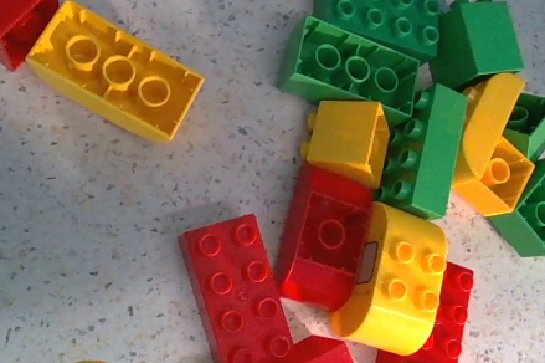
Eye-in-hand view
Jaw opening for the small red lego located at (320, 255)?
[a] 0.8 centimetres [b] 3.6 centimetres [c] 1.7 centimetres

[b] 3.6 centimetres

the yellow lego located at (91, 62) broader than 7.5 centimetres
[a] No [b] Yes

[a] No

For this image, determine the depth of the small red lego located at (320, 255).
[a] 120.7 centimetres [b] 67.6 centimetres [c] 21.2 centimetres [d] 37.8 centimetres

[c] 21.2 centimetres

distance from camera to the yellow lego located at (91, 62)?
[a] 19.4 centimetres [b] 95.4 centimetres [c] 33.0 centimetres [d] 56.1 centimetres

[a] 19.4 centimetres

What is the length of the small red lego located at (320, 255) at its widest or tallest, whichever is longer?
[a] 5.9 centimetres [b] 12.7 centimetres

[a] 5.9 centimetres

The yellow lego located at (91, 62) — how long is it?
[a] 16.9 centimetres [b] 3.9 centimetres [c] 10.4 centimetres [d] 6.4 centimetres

[d] 6.4 centimetres

